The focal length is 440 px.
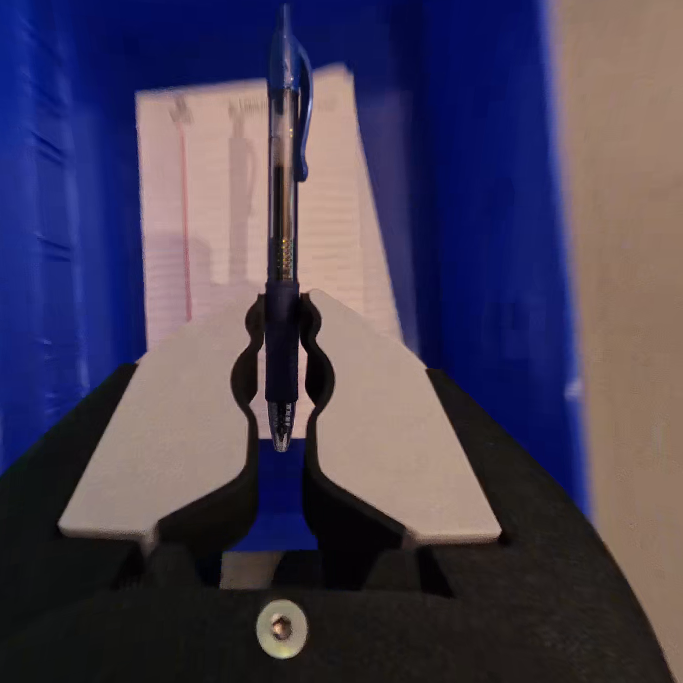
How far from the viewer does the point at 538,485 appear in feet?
0.253

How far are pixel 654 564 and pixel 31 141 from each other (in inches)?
15.03

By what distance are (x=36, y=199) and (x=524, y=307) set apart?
21.0 cm

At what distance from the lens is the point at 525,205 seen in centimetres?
17.4

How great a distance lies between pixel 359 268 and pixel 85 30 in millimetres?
194

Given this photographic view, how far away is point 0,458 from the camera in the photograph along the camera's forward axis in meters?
0.151

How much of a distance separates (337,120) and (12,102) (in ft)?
0.524

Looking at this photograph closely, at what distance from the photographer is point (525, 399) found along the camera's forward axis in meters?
0.188

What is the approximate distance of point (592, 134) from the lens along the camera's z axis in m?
0.262

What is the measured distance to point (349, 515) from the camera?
0.070 m

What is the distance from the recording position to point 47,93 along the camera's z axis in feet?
0.597

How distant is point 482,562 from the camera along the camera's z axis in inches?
2.56

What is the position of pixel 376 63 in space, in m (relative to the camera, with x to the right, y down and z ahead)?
(0.018, -0.162, 0.252)

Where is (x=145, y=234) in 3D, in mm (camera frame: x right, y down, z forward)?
(-117, -64, 242)

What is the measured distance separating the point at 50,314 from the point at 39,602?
162 mm

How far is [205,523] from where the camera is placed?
0.067 metres

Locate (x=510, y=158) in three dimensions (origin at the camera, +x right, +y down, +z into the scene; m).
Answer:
(0.065, -0.073, 0.180)
